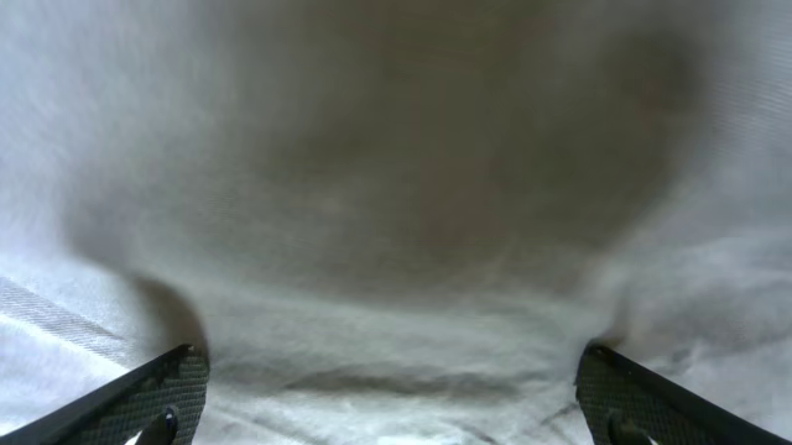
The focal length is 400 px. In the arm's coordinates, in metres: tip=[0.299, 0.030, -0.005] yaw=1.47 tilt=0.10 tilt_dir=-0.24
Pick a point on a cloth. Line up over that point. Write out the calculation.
Cloth: pixel (375, 193)
Where the gripper would land: (392, 350)
Gap right in the picture ≈ -0.003 m
Gap up in the picture ≈ 0.043 m
Picture right, in the arm's axes = (cos(yaw), sin(yaw)) = (cos(1.47), sin(1.47)) = (0.101, 0.995)
Picture up, in the arm's axes = (-sin(yaw), cos(yaw)) = (-0.995, 0.101)
Move = gap right × picture right + gap up × picture up = -0.003 × (0.101, 0.995) + 0.043 × (-0.995, 0.101) = (-0.043, 0.001) m
New position = tip + move = (0.299, 0.030) + (-0.043, 0.001) = (0.256, 0.031) m
Length of the move = √((-0.043)² + 0.001²) = 0.043 m
Lined up before the move (within 0.02 m)? 0.043 ≥ 0.02, so no
